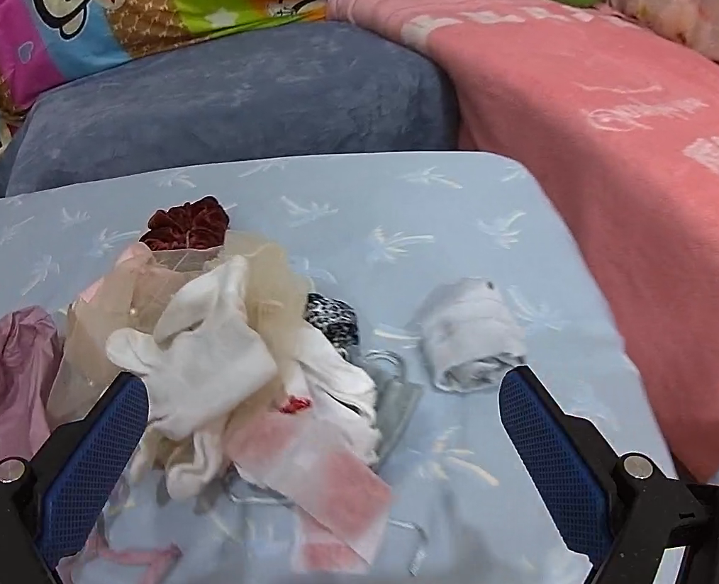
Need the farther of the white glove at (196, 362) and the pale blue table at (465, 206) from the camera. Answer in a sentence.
Ranking the white glove at (196, 362) and the pale blue table at (465, 206) by depth, the farther comes out as the pale blue table.
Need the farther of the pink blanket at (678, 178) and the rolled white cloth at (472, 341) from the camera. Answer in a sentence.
Ranking the pink blanket at (678, 178) and the rolled white cloth at (472, 341) by depth, the farther comes out as the pink blanket.
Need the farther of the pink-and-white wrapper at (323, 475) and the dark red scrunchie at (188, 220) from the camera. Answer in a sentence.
Ranking the pink-and-white wrapper at (323, 475) and the dark red scrunchie at (188, 220) by depth, the farther comes out as the dark red scrunchie.
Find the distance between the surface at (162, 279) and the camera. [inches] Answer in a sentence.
From the viewpoint of this photo, the surface at (162, 279) is 10.0 in away.
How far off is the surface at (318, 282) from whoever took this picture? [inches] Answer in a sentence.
The surface at (318, 282) is at a depth of 12.5 in.
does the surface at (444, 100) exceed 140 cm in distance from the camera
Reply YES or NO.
NO
